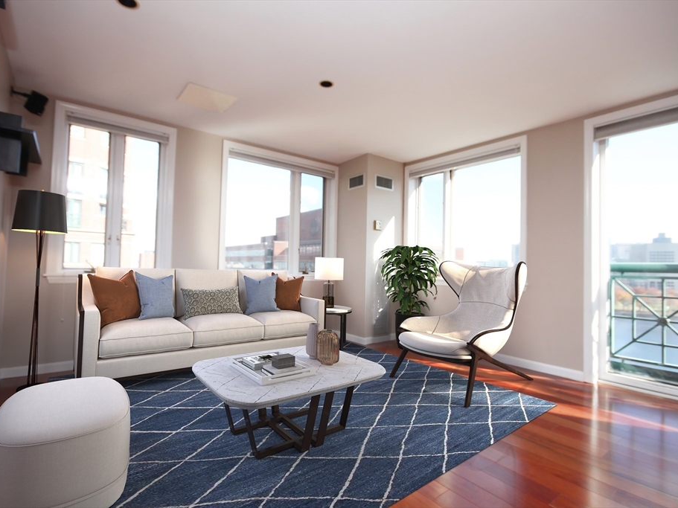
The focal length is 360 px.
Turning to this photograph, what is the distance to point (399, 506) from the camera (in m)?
1.57

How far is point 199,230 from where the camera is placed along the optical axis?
4261 mm

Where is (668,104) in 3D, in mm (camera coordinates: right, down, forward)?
(2826, -1282, 3126)

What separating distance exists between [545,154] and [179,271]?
13.3 ft

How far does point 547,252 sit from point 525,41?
216cm

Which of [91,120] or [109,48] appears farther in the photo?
[91,120]

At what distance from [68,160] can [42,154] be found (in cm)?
22

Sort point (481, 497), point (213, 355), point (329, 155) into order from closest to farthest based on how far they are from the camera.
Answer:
point (481, 497)
point (213, 355)
point (329, 155)

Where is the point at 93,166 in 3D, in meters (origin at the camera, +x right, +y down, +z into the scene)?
(-2.49, -0.88, 3.68)

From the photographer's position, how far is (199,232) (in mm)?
4253

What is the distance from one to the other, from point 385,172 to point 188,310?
3.21 m

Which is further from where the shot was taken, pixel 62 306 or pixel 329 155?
pixel 329 155

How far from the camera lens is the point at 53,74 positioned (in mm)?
3076

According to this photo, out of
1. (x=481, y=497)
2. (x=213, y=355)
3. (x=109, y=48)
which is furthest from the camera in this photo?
(x=213, y=355)

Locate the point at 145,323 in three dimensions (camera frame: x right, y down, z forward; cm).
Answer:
(-163, 59, 305)

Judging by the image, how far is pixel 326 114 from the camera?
12.5ft

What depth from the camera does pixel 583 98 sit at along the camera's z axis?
3.27 meters

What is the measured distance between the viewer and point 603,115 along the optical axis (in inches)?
137

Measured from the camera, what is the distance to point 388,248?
522 cm

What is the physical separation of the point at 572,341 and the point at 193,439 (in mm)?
3480

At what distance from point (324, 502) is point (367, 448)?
51 centimetres

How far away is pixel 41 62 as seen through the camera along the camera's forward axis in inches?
114

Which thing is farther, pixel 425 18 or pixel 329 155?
pixel 329 155
